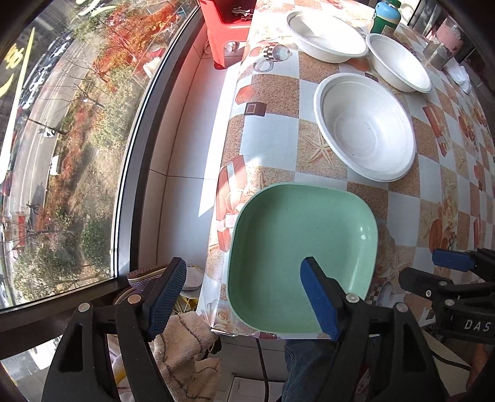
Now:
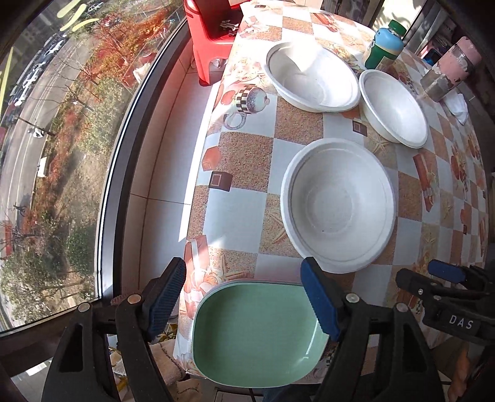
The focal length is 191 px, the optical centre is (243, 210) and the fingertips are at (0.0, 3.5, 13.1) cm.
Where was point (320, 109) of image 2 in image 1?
[337, 57]
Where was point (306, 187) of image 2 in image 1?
[333, 114]
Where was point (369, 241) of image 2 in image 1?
[397, 161]
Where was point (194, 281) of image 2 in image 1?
[230, 204]
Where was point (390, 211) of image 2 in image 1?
[411, 140]
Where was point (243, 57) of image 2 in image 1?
[264, 24]
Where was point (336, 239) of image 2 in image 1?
[367, 158]
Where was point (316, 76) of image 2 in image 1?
[329, 36]
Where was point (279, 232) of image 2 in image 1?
[313, 153]
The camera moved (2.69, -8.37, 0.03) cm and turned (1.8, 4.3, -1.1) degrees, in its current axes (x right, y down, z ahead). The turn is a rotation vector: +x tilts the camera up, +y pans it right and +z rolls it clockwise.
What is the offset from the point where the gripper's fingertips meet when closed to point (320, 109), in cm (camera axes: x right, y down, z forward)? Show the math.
Same point in image 1: (337, 57)
Lens distortion: too large to triangulate
Estimated depth ≈ 19.2 cm
Right of the camera ≈ 9.3 cm
Down from the camera ≈ -12.0 cm
From the fingertips = (right, down, depth) - fingertips = (9.3, -12.0, 19.2) - (0.0, 3.5, 13.1) = (9.3, -15.5, 6.1) cm
Between the fingers? no
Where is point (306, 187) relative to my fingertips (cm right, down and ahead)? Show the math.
Same point in image 1: (333, 114)
Lens distortion: too large to triangulate
Estimated depth ≈ 19.7 cm
Right of the camera ≈ 6.8 cm
Down from the camera ≈ -2.4 cm
From the fingertips = (right, down, depth) - fingertips = (6.8, -2.4, 19.7) - (0.0, 3.5, 13.1) = (6.8, -5.9, 6.6) cm
Between the fingers? no
